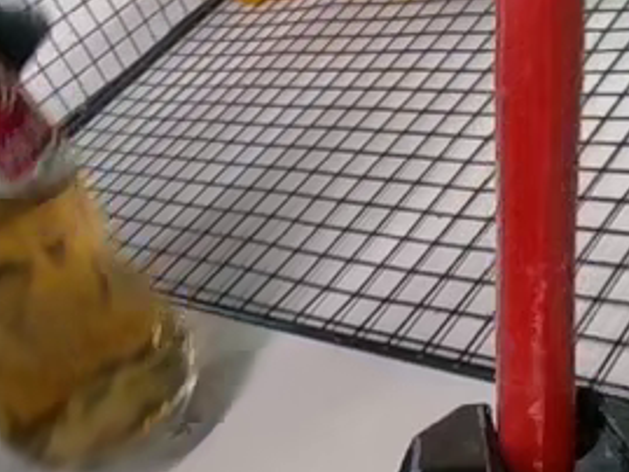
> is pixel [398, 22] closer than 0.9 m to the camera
yes
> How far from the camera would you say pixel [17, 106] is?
0.215 m
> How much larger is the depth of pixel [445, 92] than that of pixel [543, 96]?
0.252 m
